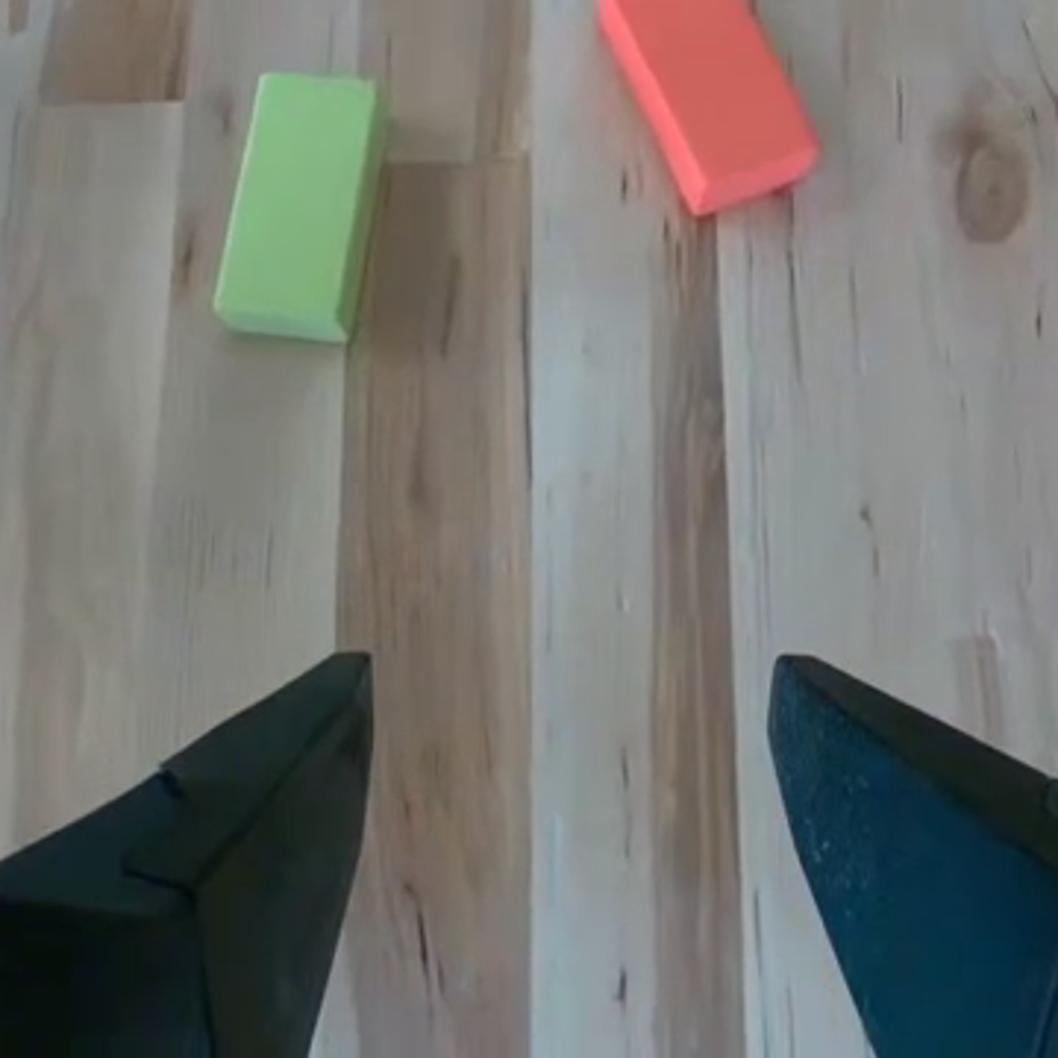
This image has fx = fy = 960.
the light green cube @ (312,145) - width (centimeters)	3.1
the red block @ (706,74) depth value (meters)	0.217
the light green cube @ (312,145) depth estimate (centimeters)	21.9
